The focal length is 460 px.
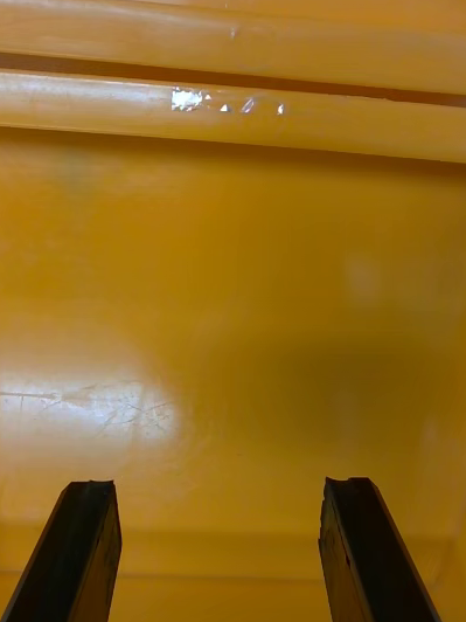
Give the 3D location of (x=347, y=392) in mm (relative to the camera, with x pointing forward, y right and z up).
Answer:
(242, 59, -42)

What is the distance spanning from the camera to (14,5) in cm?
11.2

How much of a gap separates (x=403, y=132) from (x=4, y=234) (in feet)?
0.548

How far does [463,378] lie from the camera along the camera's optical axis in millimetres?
242

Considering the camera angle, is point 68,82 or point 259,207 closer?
point 68,82

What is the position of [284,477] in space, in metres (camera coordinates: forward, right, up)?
(0.265, 0.029, -0.093)

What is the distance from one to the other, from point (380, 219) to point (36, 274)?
15.8cm

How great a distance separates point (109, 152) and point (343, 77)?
0.104 meters

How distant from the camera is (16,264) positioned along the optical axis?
0.205 m

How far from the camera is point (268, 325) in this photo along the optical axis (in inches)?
8.81

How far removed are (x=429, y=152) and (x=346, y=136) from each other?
2.5 cm

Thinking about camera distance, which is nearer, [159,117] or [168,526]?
[159,117]

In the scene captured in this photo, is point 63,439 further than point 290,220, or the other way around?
point 63,439

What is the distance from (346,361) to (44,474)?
175mm

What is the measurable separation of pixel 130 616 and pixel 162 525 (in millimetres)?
61

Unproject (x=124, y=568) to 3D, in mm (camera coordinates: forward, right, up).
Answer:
(291, -67, -158)

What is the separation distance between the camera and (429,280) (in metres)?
0.217

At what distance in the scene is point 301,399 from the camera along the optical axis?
243 mm

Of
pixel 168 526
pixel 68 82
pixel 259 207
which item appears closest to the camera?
pixel 68 82

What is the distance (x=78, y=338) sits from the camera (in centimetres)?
22.2

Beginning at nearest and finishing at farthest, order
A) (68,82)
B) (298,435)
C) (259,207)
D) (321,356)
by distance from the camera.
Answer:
(68,82), (259,207), (321,356), (298,435)

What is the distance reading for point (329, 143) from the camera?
129mm

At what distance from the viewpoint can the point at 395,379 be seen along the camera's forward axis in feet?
0.788
